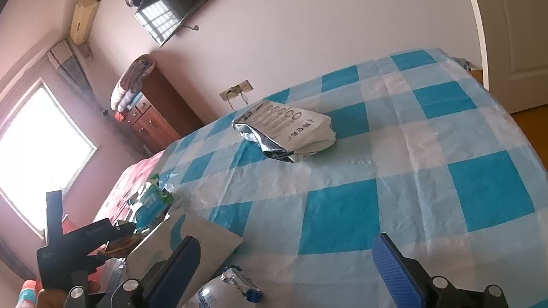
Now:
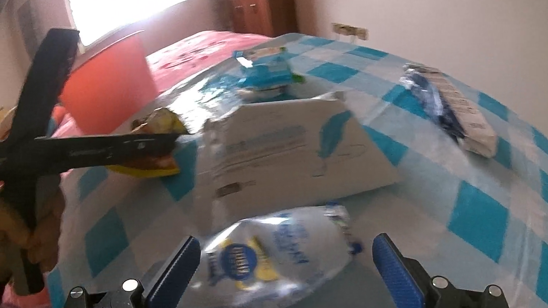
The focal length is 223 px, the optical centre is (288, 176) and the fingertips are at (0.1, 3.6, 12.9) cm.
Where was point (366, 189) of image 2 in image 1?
[222, 262]
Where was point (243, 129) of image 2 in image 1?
[137, 270]
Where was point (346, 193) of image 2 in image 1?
[214, 269]
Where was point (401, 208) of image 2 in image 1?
[252, 262]
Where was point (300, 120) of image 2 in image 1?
[157, 246]
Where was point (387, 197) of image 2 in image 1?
[239, 259]
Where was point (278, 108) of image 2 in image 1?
[145, 244]
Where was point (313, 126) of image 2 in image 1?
[165, 245]
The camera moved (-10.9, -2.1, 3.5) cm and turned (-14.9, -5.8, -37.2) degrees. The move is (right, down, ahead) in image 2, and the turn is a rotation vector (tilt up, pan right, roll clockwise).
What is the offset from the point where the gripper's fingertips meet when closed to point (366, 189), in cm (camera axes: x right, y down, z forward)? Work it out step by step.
Same point in image 1: (222, 262)
Lens distortion: too large to triangulate
Depth by eye ≈ 13.8 cm
Right of the camera ≈ 5.1 cm
Down from the camera ≈ 0.8 cm
Offset = (right, down, depth) - fingertips = (5.1, 0.8, 13.8) - (0.1, 3.6, 12.9) = (5.0, -2.8, 0.9) cm
Between the fingers? no
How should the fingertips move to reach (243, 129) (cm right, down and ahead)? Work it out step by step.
Same point in image 1: (137, 270)
Lens distortion: too large to triangulate
Depth by eye ≈ 14.8 cm
Right of the camera ≈ -3.0 cm
Down from the camera ≈ -3.3 cm
Offset = (right, down, depth) - fingertips = (-3.0, -3.3, 14.8) - (0.1, 3.6, 12.9) = (-3.1, -6.9, 1.9) cm
Between the fingers? no
